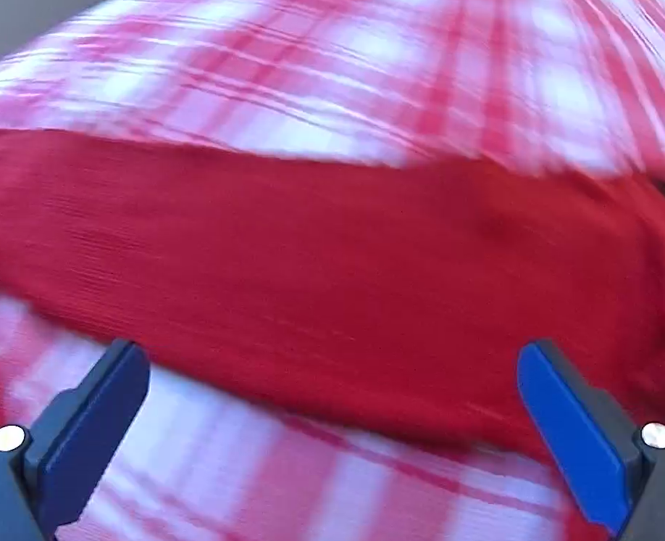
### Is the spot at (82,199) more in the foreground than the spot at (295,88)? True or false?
True

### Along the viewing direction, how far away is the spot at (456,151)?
Approximately 0.264 m

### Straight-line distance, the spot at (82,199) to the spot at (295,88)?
Approximately 0.172 m

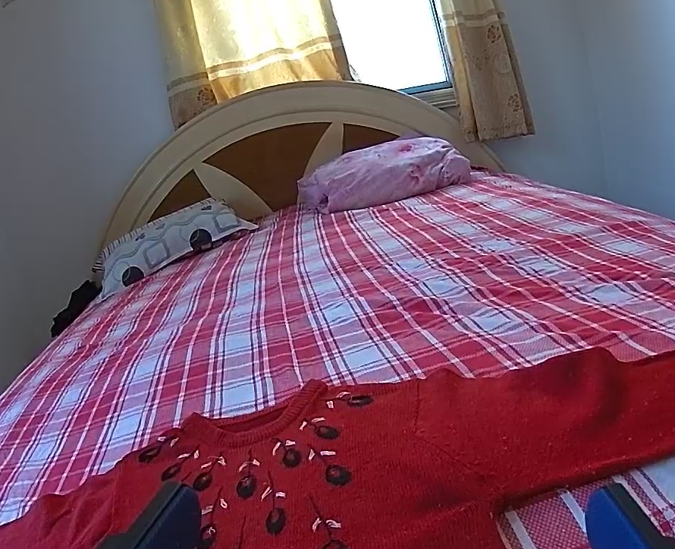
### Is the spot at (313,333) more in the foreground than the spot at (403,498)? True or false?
False

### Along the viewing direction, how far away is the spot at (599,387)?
Approximately 0.348 m

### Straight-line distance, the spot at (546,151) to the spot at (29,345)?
Approximately 2.820 m

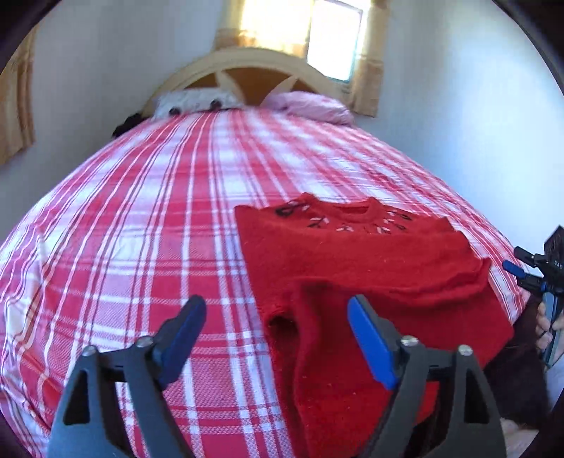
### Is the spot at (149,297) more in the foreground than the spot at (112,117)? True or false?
True

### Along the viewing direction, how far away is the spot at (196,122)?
Approximately 0.928 m

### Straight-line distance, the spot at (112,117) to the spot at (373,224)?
Approximately 2.271 m

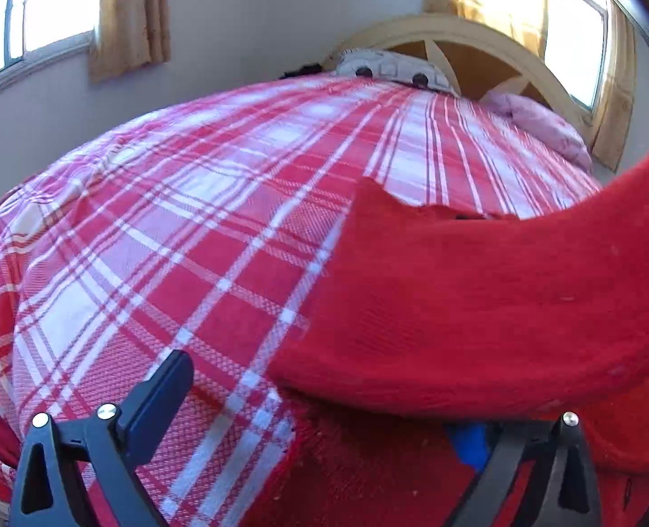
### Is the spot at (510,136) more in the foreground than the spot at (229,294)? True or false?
False

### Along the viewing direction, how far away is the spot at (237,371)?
Approximately 0.119 m

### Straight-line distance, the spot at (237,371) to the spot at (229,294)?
Approximately 0.048 m

